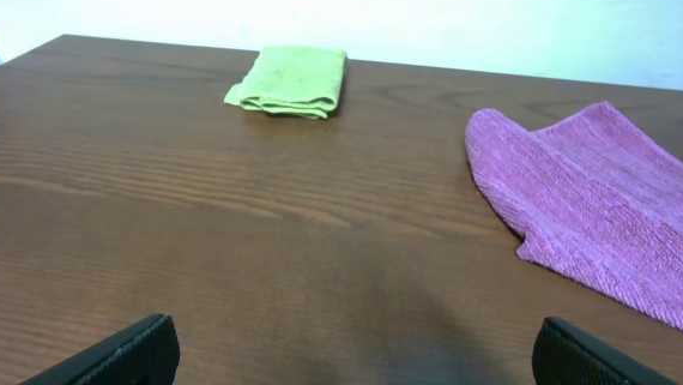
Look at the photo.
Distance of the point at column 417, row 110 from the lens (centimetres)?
I'd say 48.0 centimetres.

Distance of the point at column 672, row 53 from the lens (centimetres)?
I'd say 54.2 centimetres.

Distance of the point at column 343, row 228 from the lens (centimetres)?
I'd say 32.5 centimetres.

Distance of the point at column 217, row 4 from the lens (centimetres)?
I'd say 59.8 centimetres.

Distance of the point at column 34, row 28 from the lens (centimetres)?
I'd say 67.0 centimetres.

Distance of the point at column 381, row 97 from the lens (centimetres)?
I'd say 50.2 centimetres.

